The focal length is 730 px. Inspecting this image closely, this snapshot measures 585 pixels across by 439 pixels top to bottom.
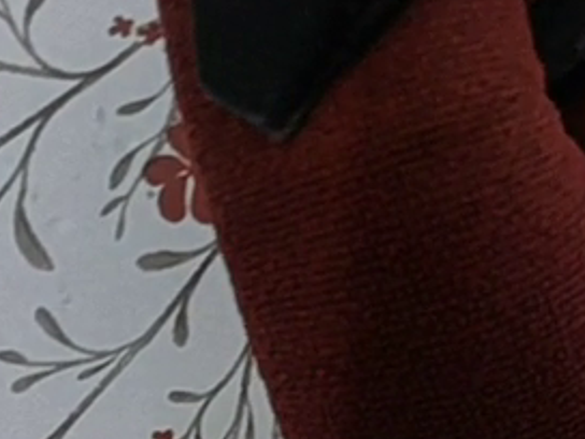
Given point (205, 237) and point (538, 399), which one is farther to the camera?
point (205, 237)

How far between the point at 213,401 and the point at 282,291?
3.6cm

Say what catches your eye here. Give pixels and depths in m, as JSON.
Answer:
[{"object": "roll", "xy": [467, 317], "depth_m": 0.081}]

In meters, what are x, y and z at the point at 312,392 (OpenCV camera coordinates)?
(0.002, 0.021, 0.089)

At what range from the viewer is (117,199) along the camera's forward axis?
0.114 m

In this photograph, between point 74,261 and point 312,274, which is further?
point 74,261

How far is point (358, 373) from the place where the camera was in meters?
0.086

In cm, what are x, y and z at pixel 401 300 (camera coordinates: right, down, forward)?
(1.2, 0.9, 8.3)

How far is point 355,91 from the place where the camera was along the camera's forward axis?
8.0 cm

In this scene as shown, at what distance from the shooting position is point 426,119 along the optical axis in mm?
79

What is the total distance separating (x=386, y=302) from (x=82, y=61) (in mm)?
65

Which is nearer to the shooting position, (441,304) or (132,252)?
(441,304)

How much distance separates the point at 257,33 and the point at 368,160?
1.9 cm

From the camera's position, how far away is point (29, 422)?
10.7cm

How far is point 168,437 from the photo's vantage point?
0.112 meters

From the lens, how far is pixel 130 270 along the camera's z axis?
11.3 centimetres

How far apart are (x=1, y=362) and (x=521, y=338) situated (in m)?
0.077

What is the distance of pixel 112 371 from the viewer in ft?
0.364
